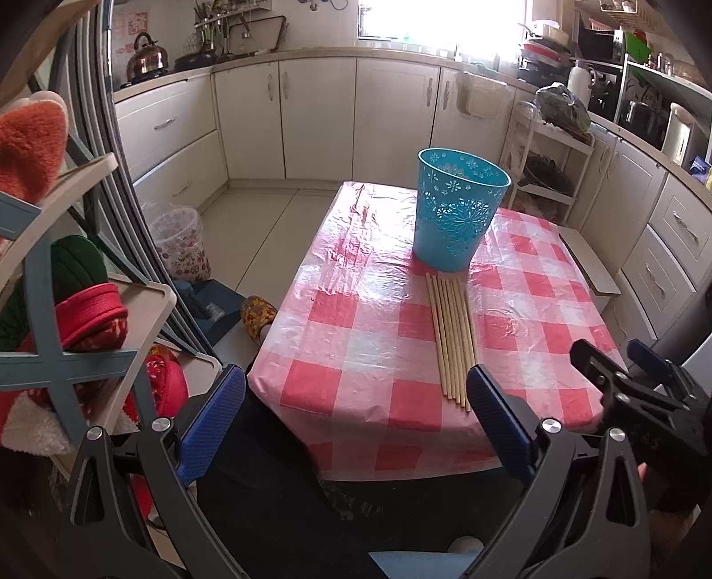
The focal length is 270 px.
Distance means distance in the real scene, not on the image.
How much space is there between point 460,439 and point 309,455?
173mm

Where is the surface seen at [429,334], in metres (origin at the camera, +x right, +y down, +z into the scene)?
(0.088, 0.054, 0.320)

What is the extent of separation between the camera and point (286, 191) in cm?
143.0

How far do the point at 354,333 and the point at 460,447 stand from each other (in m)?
0.183

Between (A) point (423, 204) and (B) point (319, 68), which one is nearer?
(A) point (423, 204)

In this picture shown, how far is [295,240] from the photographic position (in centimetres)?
113.3

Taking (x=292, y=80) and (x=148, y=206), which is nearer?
(x=148, y=206)

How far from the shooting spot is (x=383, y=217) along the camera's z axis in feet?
1.608

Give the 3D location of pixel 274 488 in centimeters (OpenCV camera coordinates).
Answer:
(-8.8, 21.6, 23.1)

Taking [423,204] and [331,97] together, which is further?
[331,97]

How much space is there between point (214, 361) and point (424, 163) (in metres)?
0.406

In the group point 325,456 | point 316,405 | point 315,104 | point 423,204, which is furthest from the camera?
point 315,104

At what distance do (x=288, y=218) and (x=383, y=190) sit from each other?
790mm

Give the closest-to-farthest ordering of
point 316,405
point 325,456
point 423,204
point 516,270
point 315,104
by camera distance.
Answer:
point 316,405 → point 325,456 → point 423,204 → point 516,270 → point 315,104

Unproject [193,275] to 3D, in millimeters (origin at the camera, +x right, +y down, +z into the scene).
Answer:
(-584, -49, 863)

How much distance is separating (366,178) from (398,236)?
0.993 metres

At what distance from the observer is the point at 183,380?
0.314 metres

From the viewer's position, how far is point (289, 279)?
3.204 feet

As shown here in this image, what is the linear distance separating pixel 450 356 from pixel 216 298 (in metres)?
0.830

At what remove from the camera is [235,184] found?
4.654 ft

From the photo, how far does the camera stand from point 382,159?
123.5 centimetres

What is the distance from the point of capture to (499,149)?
3.496ft

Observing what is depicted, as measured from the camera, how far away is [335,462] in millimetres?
284
